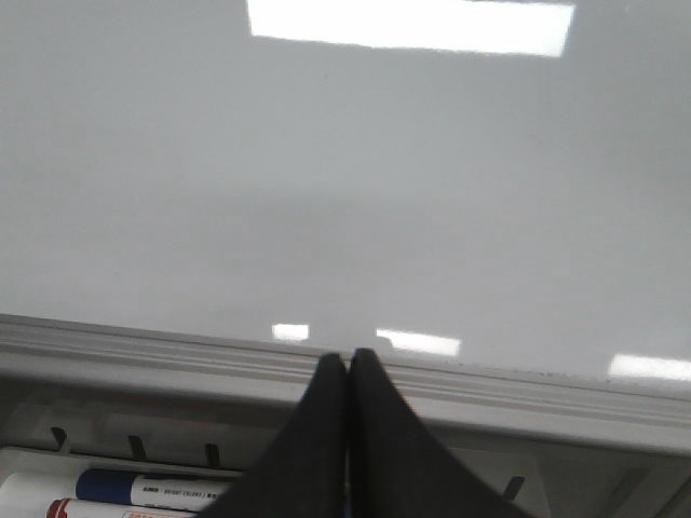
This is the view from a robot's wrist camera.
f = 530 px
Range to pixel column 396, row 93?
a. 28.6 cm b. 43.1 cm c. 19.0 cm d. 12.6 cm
c. 19.0 cm
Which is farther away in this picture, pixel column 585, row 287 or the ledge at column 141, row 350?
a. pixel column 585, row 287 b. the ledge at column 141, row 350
a. pixel column 585, row 287
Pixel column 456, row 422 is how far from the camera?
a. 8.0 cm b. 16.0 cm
b. 16.0 cm
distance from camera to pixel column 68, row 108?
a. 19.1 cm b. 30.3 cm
a. 19.1 cm
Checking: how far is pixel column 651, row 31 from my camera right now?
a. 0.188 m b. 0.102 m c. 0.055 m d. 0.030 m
a. 0.188 m
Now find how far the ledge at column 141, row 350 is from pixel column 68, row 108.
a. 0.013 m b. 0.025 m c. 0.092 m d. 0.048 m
c. 0.092 m
